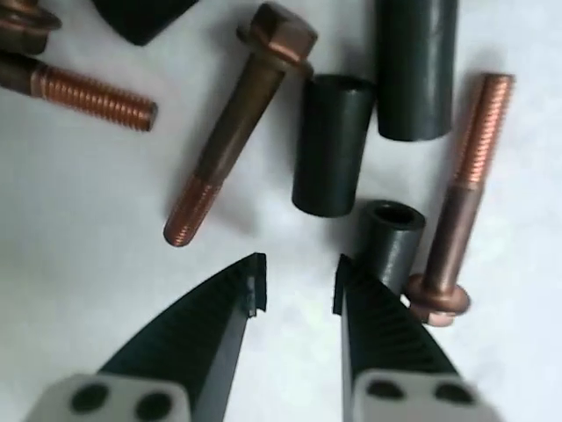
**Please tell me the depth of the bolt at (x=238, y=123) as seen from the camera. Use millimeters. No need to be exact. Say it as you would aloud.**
One hundred one millimetres.

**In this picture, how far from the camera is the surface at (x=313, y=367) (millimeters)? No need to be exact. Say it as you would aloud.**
One hundred fifty-six millimetres.

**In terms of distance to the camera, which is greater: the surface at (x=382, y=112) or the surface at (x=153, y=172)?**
The surface at (x=153, y=172).

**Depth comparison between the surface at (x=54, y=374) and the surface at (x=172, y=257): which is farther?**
The surface at (x=54, y=374).

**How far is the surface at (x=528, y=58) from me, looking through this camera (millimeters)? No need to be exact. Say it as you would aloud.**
Ninety-eight millimetres.

